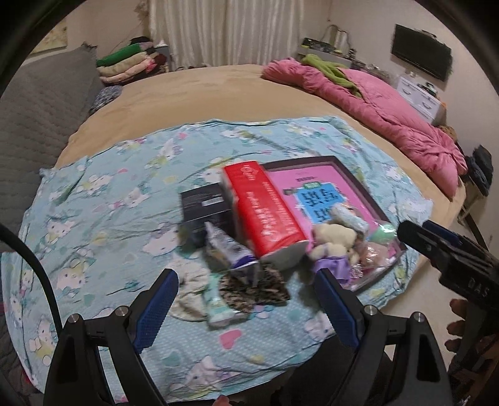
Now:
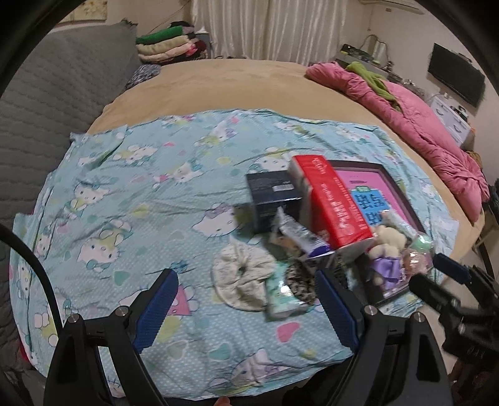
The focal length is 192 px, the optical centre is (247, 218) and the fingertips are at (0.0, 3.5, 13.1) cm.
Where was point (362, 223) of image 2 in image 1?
[291, 227]
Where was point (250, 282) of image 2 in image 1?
[187, 295]
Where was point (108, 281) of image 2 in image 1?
[79, 304]
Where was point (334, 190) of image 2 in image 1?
[263, 195]
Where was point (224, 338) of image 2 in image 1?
[172, 346]
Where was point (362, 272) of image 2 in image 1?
[308, 274]
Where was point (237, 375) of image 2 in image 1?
[190, 380]
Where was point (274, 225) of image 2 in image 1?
[207, 239]
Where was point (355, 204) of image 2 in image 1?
[289, 206]
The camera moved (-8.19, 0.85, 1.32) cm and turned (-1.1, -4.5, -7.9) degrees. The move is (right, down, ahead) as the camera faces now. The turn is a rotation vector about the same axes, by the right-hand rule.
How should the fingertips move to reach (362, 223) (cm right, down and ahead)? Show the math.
Same point in image 1: (291, 227)
Lens distortion: too large to triangulate
Estimated depth ≈ 23.0 cm
Right of the camera ≈ 15.7 cm
Down from the camera ≈ 0.7 cm
Offset = (right, down, depth) - fingertips = (15.7, 0.7, 23.0) - (0.0, 3.5, 13.1) = (15.7, -2.8, 9.9) cm
Between the fingers? no
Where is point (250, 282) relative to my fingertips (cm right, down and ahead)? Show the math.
Same point in image 1: (187, 295)
Lens distortion: too large to triangulate
Estimated depth ≈ 24.0 cm
Right of the camera ≈ 0.3 cm
Down from the camera ≈ 8.3 cm
Offset = (right, down, depth) - fingertips = (0.3, 8.3, 24.0) - (0.0, 3.5, 13.1) = (0.3, 4.8, 10.9) cm
Between the fingers? no
